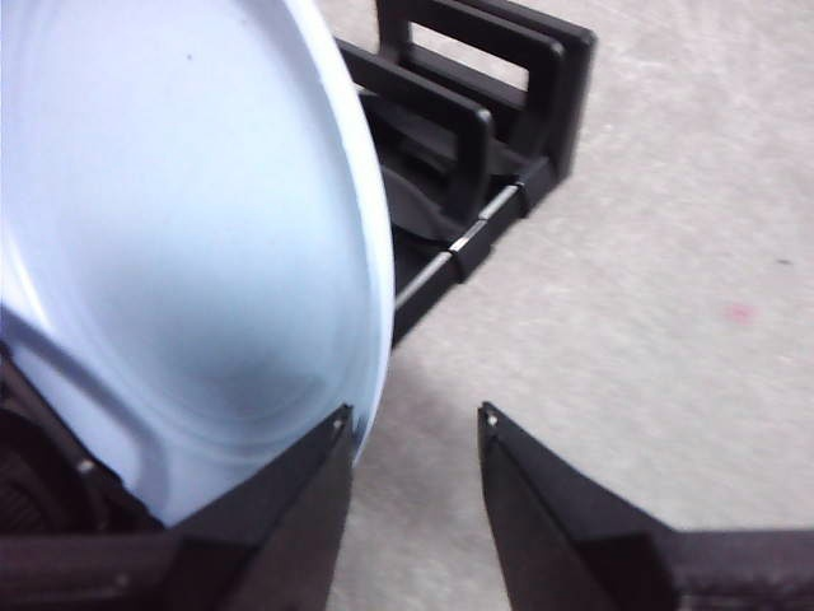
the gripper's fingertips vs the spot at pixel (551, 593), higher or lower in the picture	higher
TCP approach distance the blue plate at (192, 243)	1.8 in
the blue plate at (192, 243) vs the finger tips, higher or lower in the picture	higher
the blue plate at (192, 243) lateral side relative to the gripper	left
